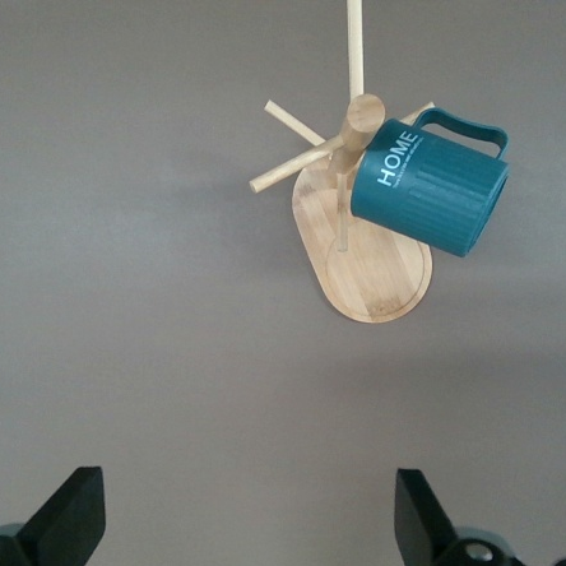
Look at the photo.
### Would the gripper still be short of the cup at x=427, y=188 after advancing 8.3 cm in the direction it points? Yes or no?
yes

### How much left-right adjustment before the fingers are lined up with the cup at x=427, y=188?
Maybe 0.116 m to the right.

